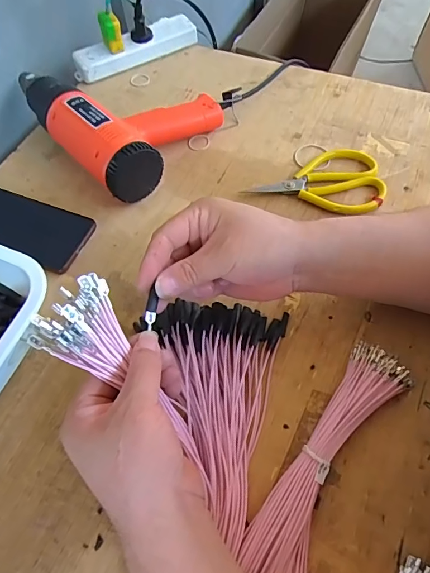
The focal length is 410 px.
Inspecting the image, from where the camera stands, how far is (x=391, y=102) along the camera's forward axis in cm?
57.1

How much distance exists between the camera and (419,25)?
1811mm

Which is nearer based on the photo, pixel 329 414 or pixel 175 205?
pixel 329 414

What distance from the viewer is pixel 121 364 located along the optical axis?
0.988ft

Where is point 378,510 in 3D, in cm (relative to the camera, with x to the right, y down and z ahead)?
(13.0, 17.7, 32.7)

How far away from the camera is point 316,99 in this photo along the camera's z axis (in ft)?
1.93

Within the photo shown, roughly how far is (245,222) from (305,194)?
0.640ft

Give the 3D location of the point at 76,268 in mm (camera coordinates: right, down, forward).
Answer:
(-152, -19, 456)

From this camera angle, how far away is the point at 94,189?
514 millimetres

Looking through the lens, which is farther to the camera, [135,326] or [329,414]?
[135,326]

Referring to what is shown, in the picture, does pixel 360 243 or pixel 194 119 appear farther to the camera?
pixel 194 119

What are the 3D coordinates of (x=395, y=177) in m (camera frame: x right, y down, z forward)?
(0.220, -0.133, 0.504)

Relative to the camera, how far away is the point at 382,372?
1.170ft

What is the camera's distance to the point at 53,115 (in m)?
0.49

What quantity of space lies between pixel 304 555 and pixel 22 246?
401 mm

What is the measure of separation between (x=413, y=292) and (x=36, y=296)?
1.091 feet

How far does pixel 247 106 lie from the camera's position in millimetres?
573

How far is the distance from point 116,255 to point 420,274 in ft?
1.01

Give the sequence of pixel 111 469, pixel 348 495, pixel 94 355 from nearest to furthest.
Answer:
1. pixel 111 469
2. pixel 94 355
3. pixel 348 495

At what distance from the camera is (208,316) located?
15.32 inches

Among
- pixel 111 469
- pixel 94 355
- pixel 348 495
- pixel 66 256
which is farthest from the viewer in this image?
pixel 66 256

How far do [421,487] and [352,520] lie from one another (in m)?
0.06

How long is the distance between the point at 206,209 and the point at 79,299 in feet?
0.40
